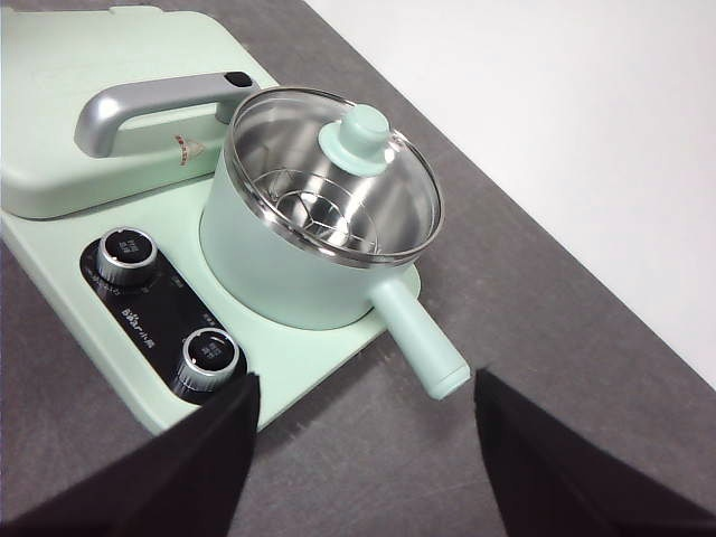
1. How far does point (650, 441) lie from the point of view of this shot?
Relative to the camera, point (650, 441) sits at a depth of 54.5 centimeters.
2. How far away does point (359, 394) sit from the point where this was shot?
Point (359, 394) lies at roughly 41.8 centimeters from the camera.
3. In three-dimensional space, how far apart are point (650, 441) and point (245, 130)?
The segment joining point (650, 441) and point (245, 130) has a length of 51.9 centimeters.
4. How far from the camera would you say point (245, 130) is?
Along the camera's viewing axis, point (245, 130) is 34.3 centimeters out.
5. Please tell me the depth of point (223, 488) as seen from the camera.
Seen from the camera, point (223, 488) lies at a depth of 9.8 centimeters.
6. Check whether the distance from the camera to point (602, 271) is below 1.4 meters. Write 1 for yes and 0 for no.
1
